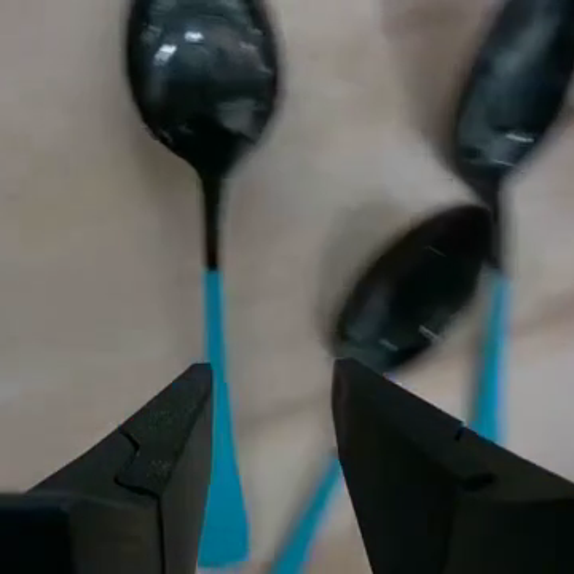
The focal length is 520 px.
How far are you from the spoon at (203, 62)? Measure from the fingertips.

Close to 8.1 centimeters.

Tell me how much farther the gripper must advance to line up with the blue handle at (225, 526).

Around 4.5 centimeters to go.

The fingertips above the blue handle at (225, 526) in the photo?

Yes.

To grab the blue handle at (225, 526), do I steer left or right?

Hmm, left.

